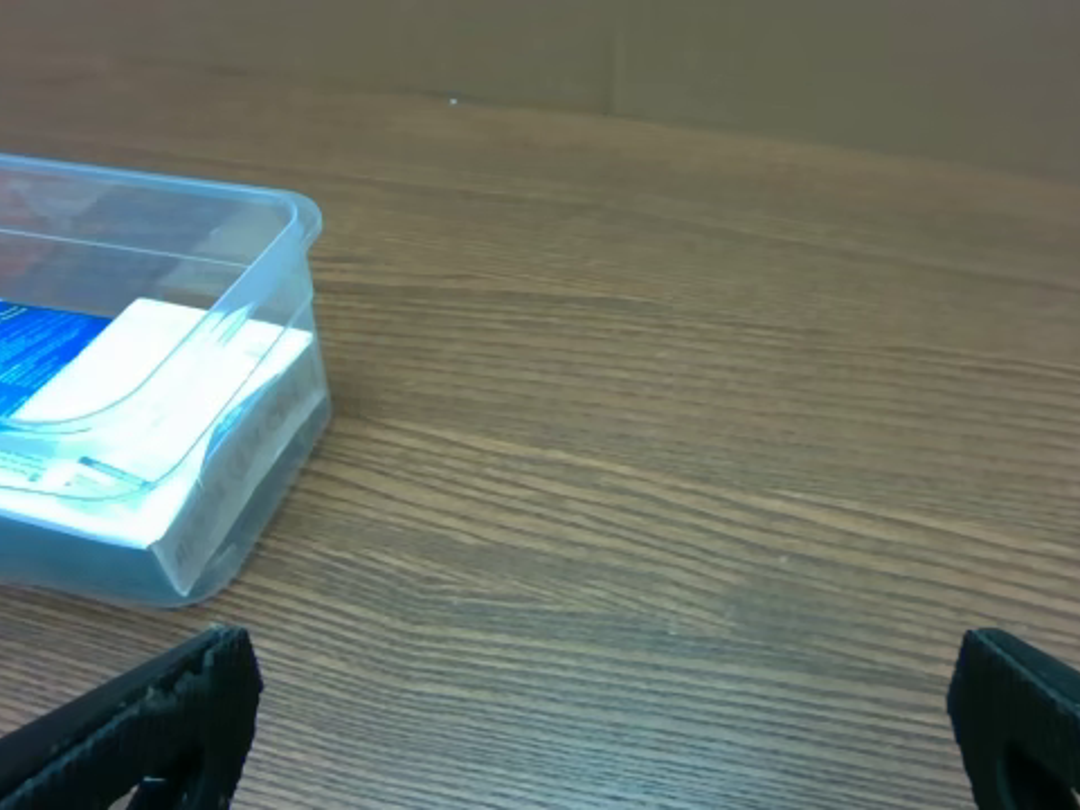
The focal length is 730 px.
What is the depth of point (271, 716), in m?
0.229
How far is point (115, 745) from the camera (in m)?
0.070
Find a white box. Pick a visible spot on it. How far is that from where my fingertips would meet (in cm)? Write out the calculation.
Where the fingertips would meet: pixel (592, 670), depth: about 9.5 cm
White box: pixel (129, 428), depth: about 21.1 cm
Forward = object depth - fingertip depth = 21.1 - 9.5 = 11.6 cm
Right of the fingertips: about -13.5 cm
Down from the fingertips: about -2.7 cm
Total distance = sqrt(forward^2 + right^2 + down^2) = sqrt(11.6^2 + (-13.5)^2 + (-2.7)^2) = 18.0 cm
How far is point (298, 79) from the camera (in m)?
0.617
